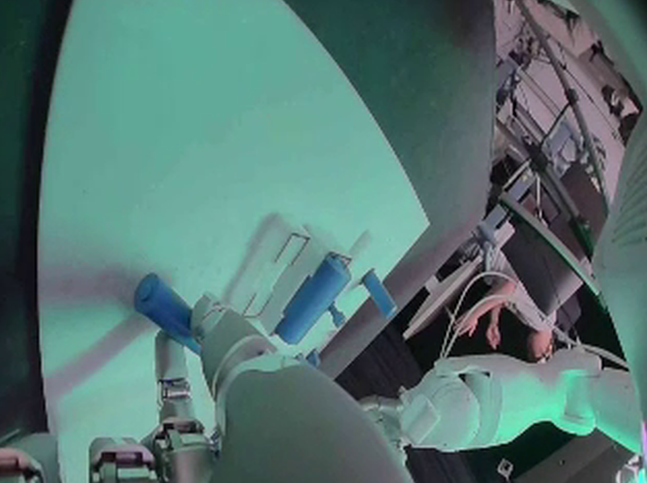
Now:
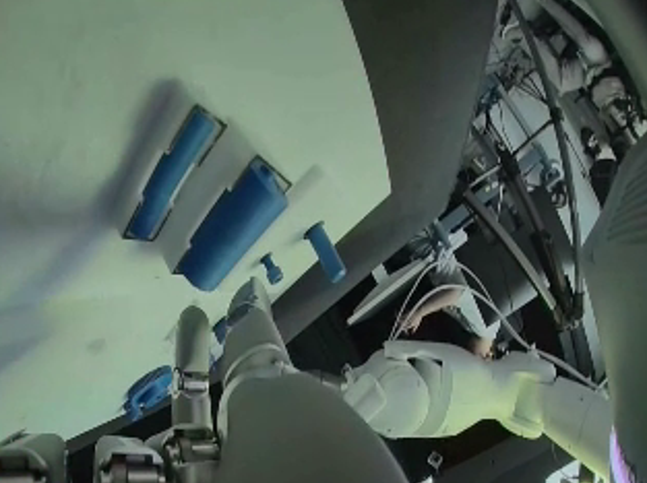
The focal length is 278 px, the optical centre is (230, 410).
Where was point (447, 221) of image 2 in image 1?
[490, 220]
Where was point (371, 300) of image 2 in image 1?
[424, 311]
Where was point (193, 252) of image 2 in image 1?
[285, 319]
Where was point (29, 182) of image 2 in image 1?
[181, 288]
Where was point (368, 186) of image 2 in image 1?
[408, 227]
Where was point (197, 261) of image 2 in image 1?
[288, 324]
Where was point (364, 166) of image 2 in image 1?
[404, 216]
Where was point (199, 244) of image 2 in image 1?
[289, 313]
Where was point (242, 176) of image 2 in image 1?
[320, 266]
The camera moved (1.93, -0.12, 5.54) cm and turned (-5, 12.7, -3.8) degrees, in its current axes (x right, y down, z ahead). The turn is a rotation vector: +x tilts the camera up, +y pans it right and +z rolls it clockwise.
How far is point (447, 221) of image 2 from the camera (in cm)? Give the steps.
Same point in image 1: (490, 220)
Lens distortion: too large to triangulate
Depth by eye ≈ 90.6 cm
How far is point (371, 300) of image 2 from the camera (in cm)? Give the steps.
Same point in image 1: (424, 311)
Lens distortion: too large to triangulate
Depth by eye ≈ 145.6 cm
